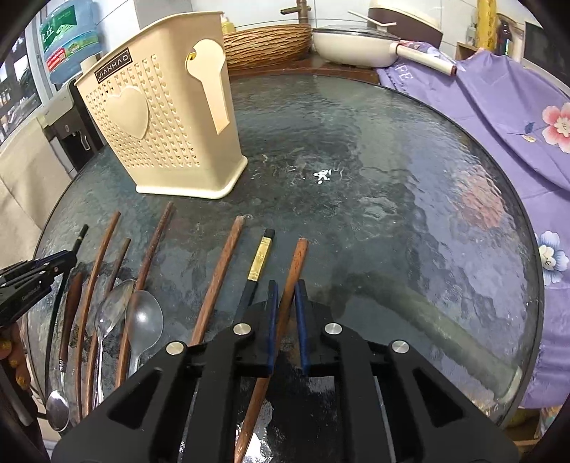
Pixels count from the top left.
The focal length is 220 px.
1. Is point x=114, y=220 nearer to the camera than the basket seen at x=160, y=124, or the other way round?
The basket seen at x=160, y=124 is nearer.
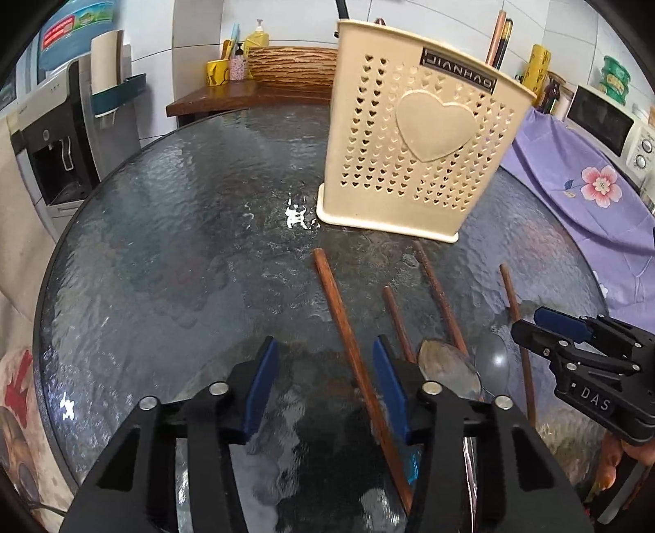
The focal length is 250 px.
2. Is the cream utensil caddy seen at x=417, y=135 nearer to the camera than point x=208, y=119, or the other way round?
The cream utensil caddy seen at x=417, y=135 is nearer.
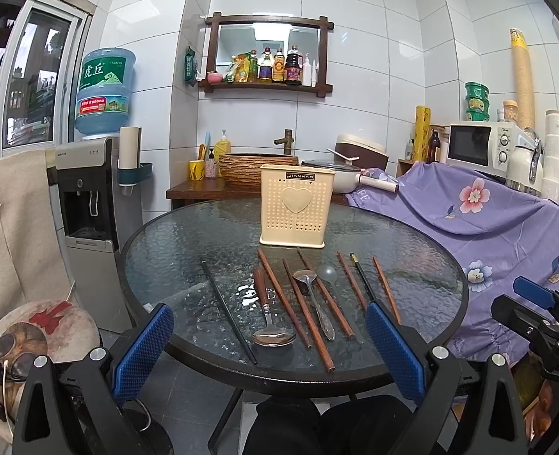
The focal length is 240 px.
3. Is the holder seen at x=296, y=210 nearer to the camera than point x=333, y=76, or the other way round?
The holder seen at x=296, y=210 is nearer.
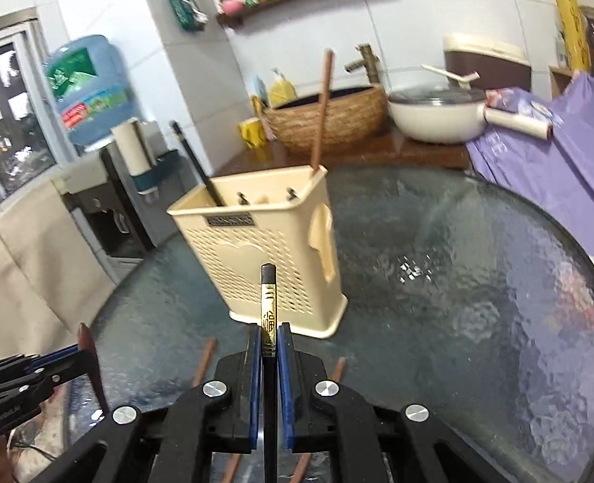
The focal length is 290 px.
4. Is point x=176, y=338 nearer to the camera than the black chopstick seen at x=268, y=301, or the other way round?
The black chopstick seen at x=268, y=301 is nearer.
